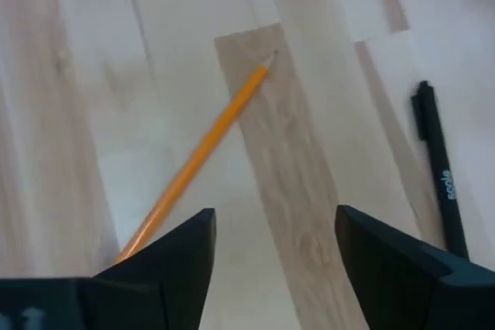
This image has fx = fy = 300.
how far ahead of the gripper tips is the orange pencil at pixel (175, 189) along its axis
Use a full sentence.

In the gripper's forward direction, the gap from the tips to the orange pencil at pixel (175, 189) measures 63 mm.

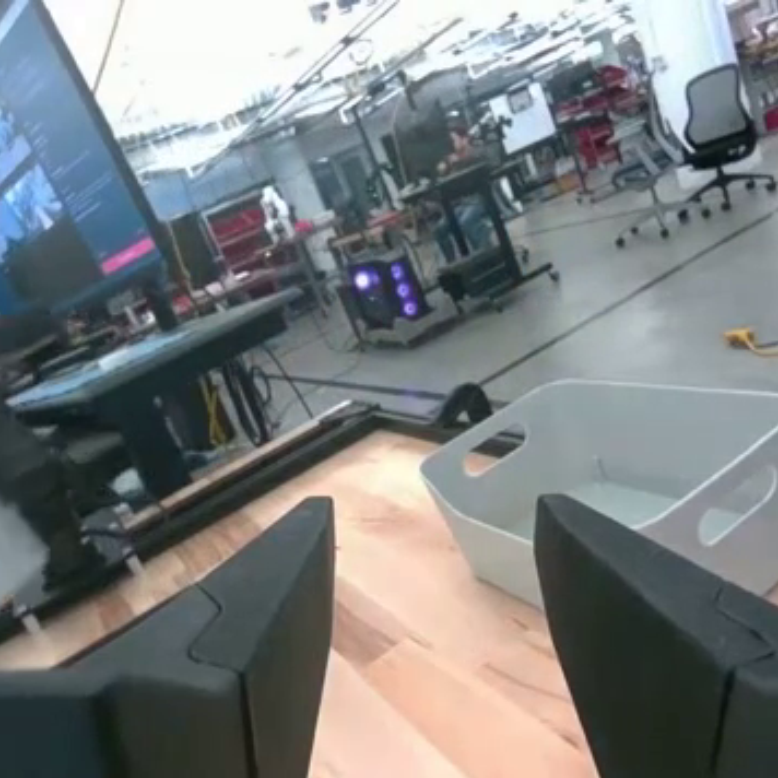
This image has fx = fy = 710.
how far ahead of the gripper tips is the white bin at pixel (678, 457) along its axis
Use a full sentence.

In the gripper's forward direction, the gap from the tips to the white bin at pixel (678, 457) measures 302 mm.

